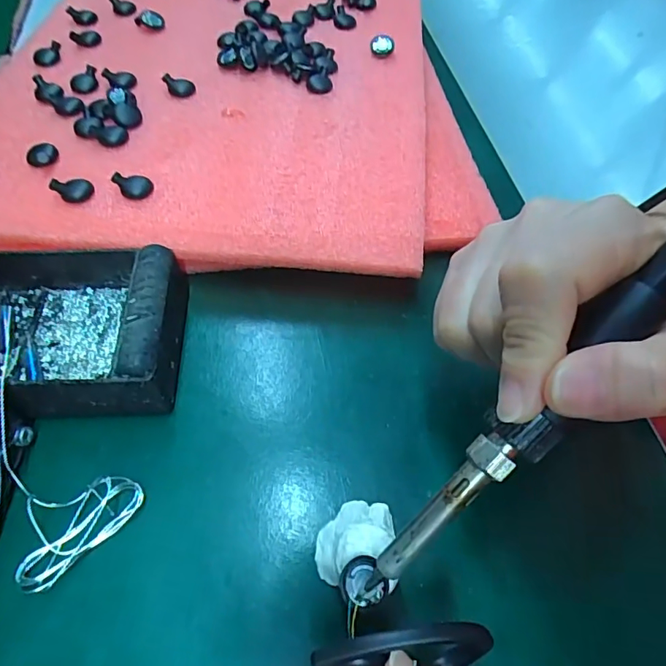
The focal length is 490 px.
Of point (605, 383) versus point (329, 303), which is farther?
point (329, 303)

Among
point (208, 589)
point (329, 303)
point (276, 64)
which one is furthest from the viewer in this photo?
point (276, 64)

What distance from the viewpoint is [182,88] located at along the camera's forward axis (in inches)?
11.62

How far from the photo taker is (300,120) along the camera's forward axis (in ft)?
0.933

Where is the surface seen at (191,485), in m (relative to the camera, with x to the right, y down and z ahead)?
(-0.059, 0.064, 0.206)

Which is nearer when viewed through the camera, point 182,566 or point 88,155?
point 182,566

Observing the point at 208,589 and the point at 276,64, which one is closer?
the point at 208,589

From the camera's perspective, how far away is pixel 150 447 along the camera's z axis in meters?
0.214

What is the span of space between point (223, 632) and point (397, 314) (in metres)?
0.159

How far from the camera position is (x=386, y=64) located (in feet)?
1.057

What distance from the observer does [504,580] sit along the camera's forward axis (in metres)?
0.189

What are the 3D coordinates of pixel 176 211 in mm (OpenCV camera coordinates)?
(-78, -61, 246)

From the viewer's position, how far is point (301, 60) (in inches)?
12.23

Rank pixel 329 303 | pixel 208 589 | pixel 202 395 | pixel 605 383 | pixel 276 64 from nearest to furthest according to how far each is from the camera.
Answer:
1. pixel 605 383
2. pixel 208 589
3. pixel 202 395
4. pixel 329 303
5. pixel 276 64

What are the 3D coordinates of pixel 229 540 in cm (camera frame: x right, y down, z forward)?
(-4.1, 8.3, 19.7)

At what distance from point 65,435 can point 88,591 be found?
0.216 ft

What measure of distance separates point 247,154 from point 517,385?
0.201m

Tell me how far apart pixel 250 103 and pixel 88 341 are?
0.550 feet

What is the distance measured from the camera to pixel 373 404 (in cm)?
23.0

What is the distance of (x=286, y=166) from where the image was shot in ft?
0.869

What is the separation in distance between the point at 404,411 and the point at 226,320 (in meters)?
0.101

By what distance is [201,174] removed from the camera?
0.262 metres

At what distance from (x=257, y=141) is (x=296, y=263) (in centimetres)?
8.5
